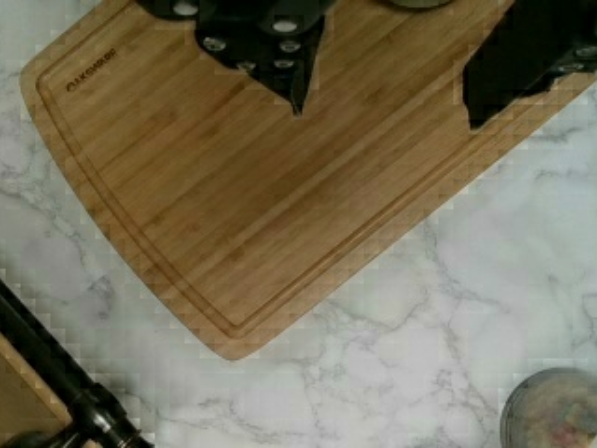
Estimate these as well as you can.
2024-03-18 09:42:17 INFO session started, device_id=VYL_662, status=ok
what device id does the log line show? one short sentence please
the device id is VYL_662.

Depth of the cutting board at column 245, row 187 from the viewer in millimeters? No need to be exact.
440

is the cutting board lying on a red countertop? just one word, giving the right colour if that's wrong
white

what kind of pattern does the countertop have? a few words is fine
grey marble-like veins

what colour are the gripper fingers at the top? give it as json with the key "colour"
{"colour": "black"}

